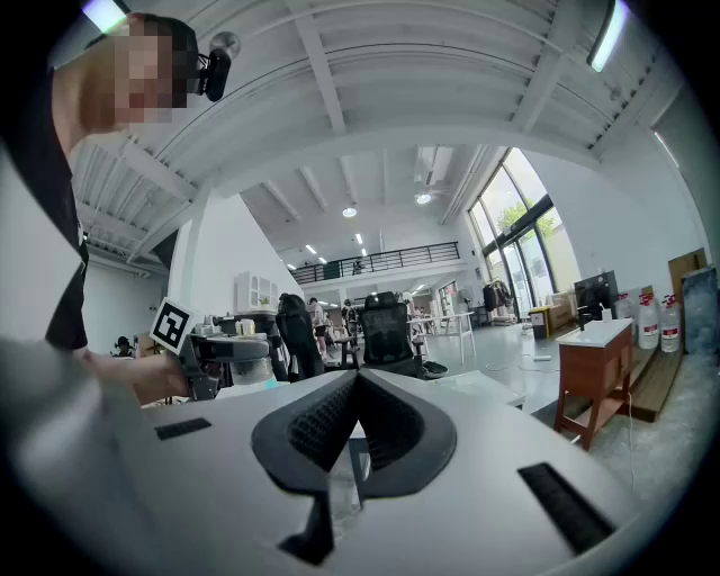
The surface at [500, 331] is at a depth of 3.644m.
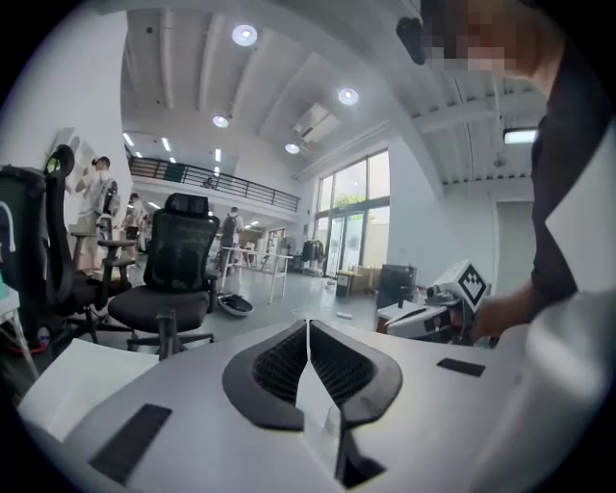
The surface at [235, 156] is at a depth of 5.263m.
